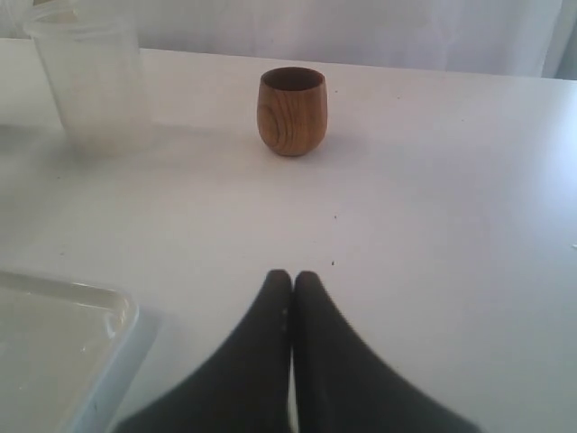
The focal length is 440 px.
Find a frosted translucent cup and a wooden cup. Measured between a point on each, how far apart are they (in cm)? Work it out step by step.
Frosted translucent cup: at (91, 81), depth ~ 46.6 cm
Wooden cup: at (292, 109), depth ~ 47.0 cm
Offset across the image ~ 21.1 cm
Depth offset = 47.0 - 46.6 = 0.4 cm
Total distance = sqrt(offset across the image**2 + depth offset**2) = sqrt(21.1**2 + 0.4**2) = 21.1 cm
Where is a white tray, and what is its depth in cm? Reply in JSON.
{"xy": [54, 353], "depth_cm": 29.7}
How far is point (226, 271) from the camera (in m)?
0.367
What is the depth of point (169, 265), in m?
0.373
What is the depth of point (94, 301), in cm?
33.2
